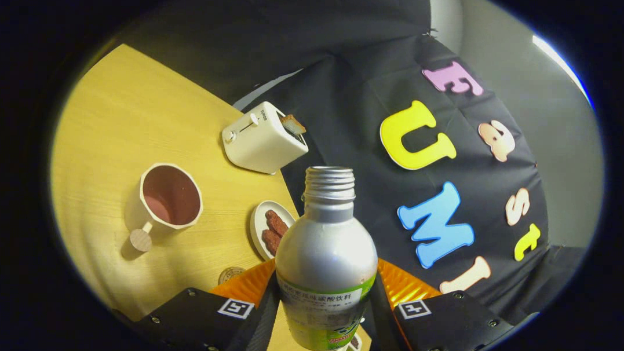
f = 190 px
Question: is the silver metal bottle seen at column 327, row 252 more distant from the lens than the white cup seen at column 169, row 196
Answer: No

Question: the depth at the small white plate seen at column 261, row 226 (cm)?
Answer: 38.9 cm

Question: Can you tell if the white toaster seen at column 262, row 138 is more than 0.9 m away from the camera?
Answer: No

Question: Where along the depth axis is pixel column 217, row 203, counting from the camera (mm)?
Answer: 337 mm

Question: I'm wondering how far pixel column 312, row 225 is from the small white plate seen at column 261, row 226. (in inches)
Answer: 12.9 in

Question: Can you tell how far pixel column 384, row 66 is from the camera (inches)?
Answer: 31.4 in

